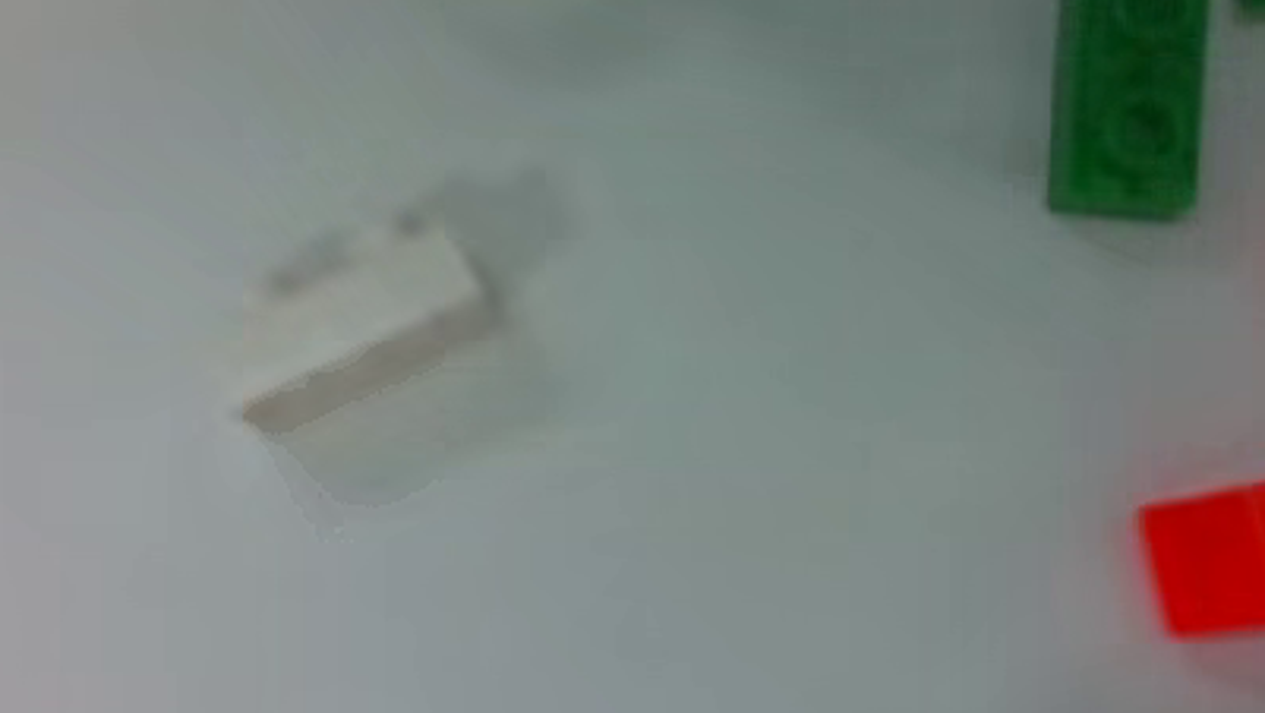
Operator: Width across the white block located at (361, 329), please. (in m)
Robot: ~0.016 m.
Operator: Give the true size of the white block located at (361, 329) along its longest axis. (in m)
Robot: ~0.032 m.
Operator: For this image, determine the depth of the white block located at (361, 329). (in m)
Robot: ~0.219 m.
